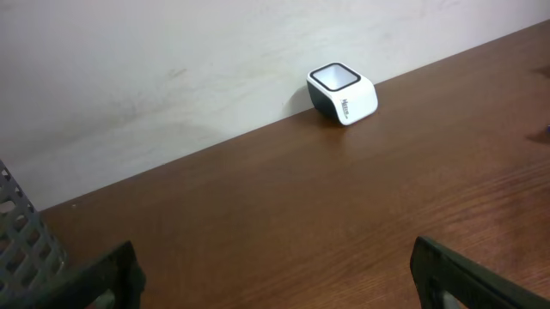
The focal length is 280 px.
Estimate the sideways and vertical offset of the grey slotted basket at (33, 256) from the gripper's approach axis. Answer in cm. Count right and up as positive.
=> (-26.6, -16.1)
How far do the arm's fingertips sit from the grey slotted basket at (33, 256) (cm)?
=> 34.6
